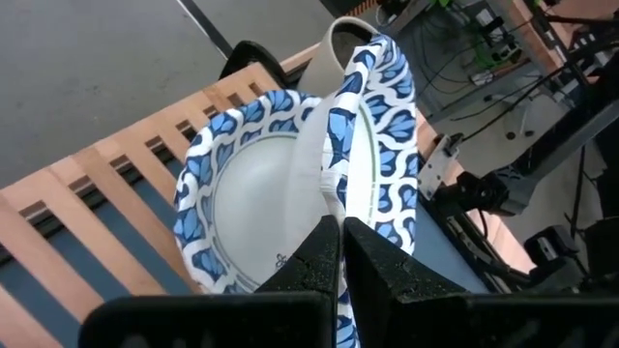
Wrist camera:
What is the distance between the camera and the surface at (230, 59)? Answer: roughly 50.9 cm
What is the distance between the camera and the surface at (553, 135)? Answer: roughly 47.9 cm
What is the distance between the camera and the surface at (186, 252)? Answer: roughly 17.1 cm
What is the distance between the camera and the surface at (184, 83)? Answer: roughly 141.1 cm
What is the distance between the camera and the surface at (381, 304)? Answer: roughly 6.5 cm
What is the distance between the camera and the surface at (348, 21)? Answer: roughly 46.5 cm
